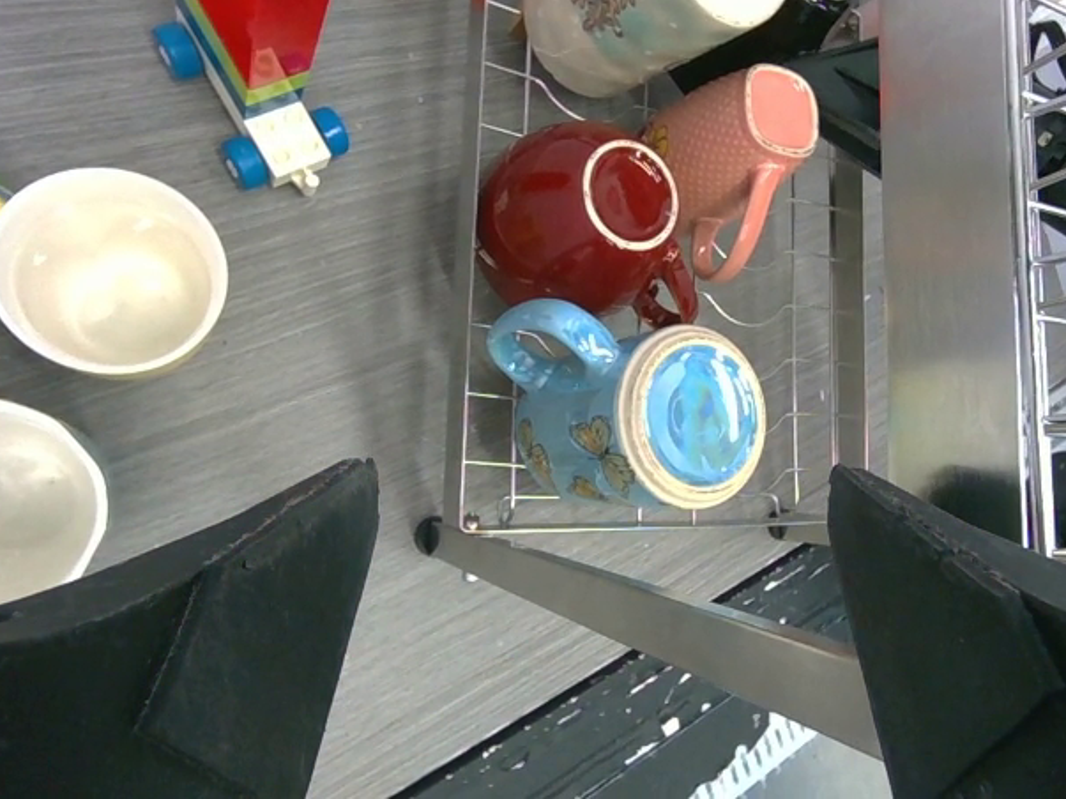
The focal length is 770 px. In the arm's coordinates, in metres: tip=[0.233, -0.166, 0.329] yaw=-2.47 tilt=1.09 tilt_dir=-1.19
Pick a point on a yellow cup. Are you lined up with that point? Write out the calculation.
Yellow cup: pixel (105, 264)
Going straight down, the gripper lands at: (334, 483)
Offset right in the image ≈ -0.114 m
Offset up in the image ≈ 0.105 m
Image right, in the arm's axes = (cos(yaw), sin(yaw)) = (cos(-2.47), sin(-2.47)) = (-0.783, -0.622)
Image up, in the arm's axes = (-sin(yaw), cos(yaw)) = (0.622, -0.783)
Move = offset right · image right + offset up · image up = -0.114 · (-0.783, -0.622) + 0.105 · (0.622, -0.783) = (0.155, -0.011) m
Goal = tip + move = (0.233, -0.166) + (0.155, -0.011) = (0.388, -0.177) m
Length of the move = √(0.155² + (-0.011)²) = 0.155 m
Lined up (within 0.02 m)? 0.155 ≥ 0.02, so no
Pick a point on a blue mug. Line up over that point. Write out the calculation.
Blue mug: pixel (637, 410)
Going straight down, the gripper lands at: (334, 483)
Offset right in the image ≈ 0.098 m
Offset up in the image ≈ 0.030 m
Image right, in the arm's axes = (cos(yaw), sin(yaw)) = (cos(-2.47), sin(-2.47)) = (-0.783, -0.622)
Image up, in the arm's axes = (-sin(yaw), cos(yaw)) = (0.622, -0.783)
Move = offset right · image right + offset up · image up = 0.098 · (-0.783, -0.622) + 0.030 · (0.622, -0.783) = (-0.058, -0.084) m
Goal = tip + move = (0.233, -0.166) + (-0.058, -0.084) = (0.175, -0.250) m
Length of the move = √((-0.058)² + (-0.084)²) = 0.102 m
Lined up before moving (within 0.02 m)? 0.102 ≥ 0.02, so no
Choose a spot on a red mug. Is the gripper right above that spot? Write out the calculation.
Red mug: pixel (578, 207)
Going straight down, the gripper lands at: (334, 483)
Offset right in the image ≈ 0.086 m
Offset up in the image ≈ 0.131 m
Image right, in the arm's axes = (cos(yaw), sin(yaw)) = (cos(-2.47), sin(-2.47)) = (-0.783, -0.622)
Image up, in the arm's axes = (-sin(yaw), cos(yaw)) = (0.622, -0.783)
Move = offset right · image right + offset up · image up = 0.086 · (-0.783, -0.622) + 0.131 · (0.622, -0.783) = (0.014, -0.156) m
Goal = tip + move = (0.233, -0.166) + (0.014, -0.156) = (0.247, -0.322) m
Length of the move = √(0.014² + (-0.156)²) = 0.157 m
Lined up (within 0.02 m)? 0.157 ≥ 0.02, so no
